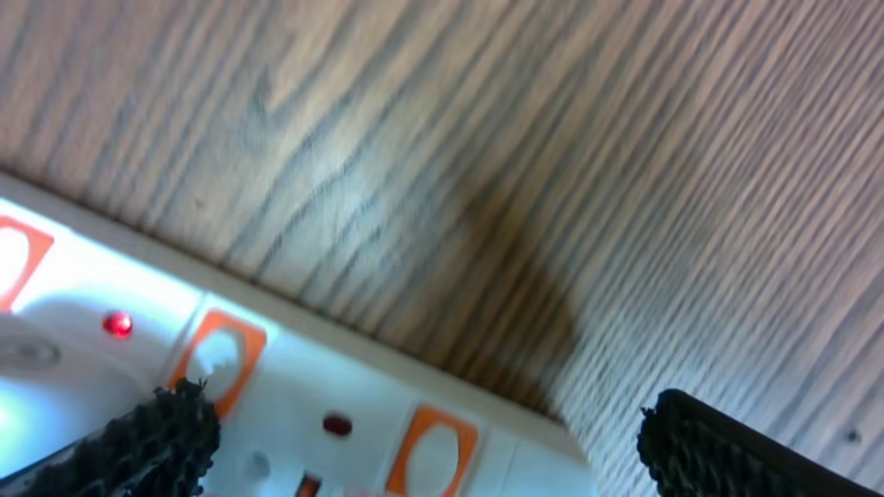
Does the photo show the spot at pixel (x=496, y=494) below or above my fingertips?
below
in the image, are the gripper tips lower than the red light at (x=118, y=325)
yes
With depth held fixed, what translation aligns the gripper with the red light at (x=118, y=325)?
left by 72 mm, up by 14 mm
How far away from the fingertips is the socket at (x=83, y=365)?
69 mm
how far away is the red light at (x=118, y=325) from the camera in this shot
100 mm
